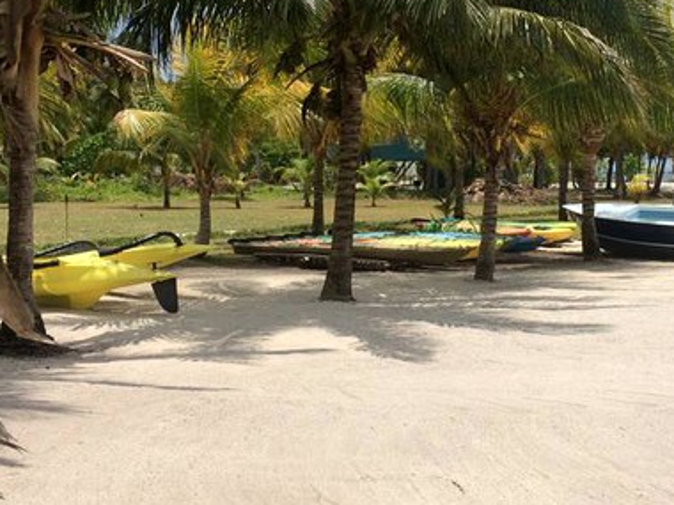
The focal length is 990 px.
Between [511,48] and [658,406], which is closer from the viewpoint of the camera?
[658,406]

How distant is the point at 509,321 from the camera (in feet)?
32.5

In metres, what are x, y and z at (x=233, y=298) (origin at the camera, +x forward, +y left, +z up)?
(12.16, 1.26, -0.56)

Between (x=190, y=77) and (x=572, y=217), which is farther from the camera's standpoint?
(x=572, y=217)

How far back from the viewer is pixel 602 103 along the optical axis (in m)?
14.4

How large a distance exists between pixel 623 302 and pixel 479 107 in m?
3.98

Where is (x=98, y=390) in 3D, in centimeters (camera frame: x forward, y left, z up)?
(646, 152, -88)

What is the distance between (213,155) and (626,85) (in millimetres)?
8686

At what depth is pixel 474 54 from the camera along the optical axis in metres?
12.1

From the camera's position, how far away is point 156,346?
849 centimetres

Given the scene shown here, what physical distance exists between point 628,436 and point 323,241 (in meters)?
12.1

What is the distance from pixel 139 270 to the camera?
1068cm

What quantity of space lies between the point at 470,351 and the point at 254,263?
30.5ft

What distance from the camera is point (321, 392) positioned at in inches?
251

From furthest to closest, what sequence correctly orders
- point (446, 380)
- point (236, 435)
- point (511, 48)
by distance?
point (511, 48) > point (446, 380) > point (236, 435)

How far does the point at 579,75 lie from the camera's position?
1253 centimetres

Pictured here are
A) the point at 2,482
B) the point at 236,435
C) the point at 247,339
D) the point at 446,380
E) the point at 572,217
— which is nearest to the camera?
the point at 2,482

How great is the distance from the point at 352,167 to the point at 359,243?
5.11m

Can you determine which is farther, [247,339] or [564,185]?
[564,185]

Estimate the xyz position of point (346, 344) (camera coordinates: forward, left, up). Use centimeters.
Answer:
(842, -8, -77)

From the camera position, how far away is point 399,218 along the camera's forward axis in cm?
2929

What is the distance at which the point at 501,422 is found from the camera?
18.2 feet

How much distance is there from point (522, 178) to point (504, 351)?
46.4 metres
